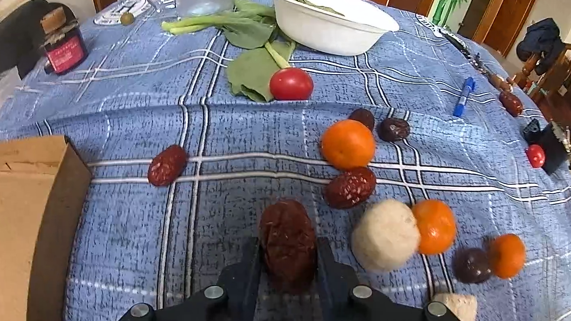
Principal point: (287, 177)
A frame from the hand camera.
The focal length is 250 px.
Estimate where the dark plum is relative to the camera in 3D, returning x, y, z in cm with axes x forward, y left, z up. -> (11.7, -11.5, -5.4)
What are the camera-frame x, y, z coordinates of the wrinkled dark red date, in cm? The axes are x forward, y left, z up. -> (10.7, 0.0, -2.9)
